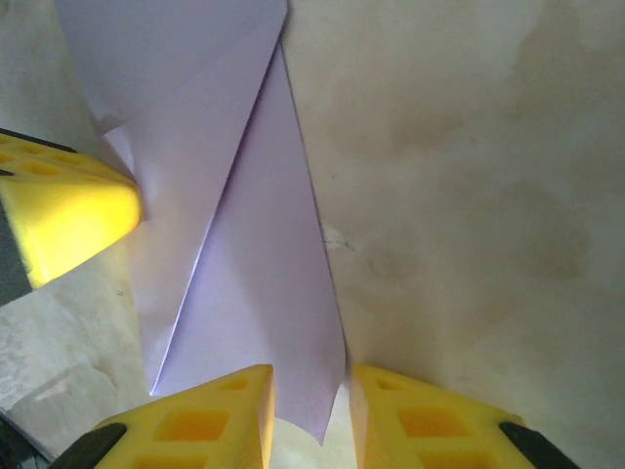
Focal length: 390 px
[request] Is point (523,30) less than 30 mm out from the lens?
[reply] Nope.
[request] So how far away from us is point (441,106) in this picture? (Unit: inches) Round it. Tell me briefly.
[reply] From where the picture was taken, point (441,106) is about 3 in away.
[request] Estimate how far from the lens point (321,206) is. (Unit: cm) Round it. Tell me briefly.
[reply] Point (321,206) is at a depth of 9 cm.
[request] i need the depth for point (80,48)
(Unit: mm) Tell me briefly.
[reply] The z-distance from the camera to point (80,48) is 148 mm.
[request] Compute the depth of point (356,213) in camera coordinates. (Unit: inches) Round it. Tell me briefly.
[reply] Looking through the camera, point (356,213) is about 3 in away.
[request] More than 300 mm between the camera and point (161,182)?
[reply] Nope.
